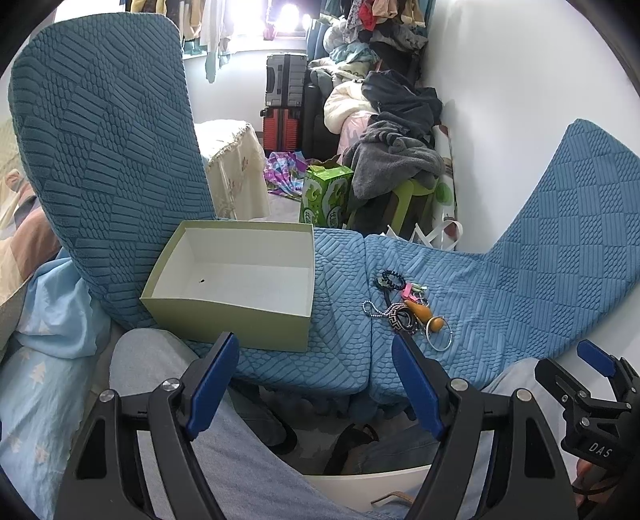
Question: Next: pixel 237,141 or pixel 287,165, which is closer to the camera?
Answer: pixel 237,141

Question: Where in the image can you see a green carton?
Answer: 326,196

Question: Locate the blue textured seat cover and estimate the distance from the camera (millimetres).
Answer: 344,360, 357 millimeters

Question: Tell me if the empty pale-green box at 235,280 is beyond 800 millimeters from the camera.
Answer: no

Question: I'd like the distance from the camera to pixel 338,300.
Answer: 436 millimeters

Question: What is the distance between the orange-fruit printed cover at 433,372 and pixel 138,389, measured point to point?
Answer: I can't find the orange-fruit printed cover in this picture.

